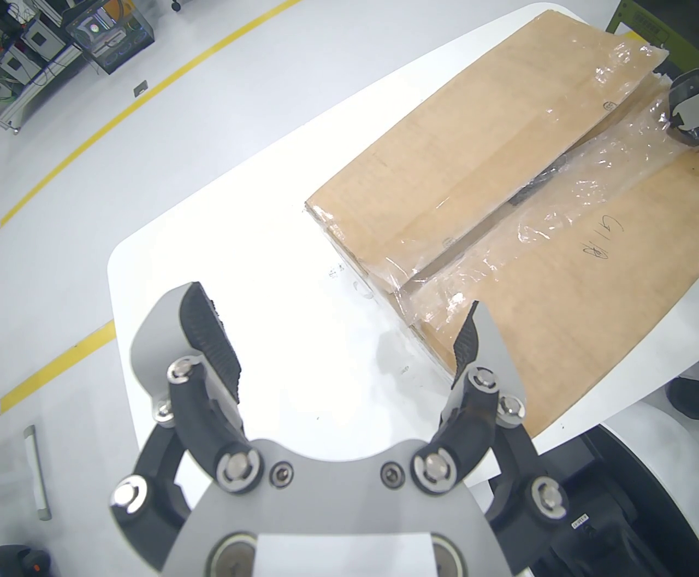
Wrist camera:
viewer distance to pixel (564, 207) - 17.7 cm
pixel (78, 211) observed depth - 149.1 cm
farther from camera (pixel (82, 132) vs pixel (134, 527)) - pixel (82, 132)
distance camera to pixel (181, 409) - 7.0 cm
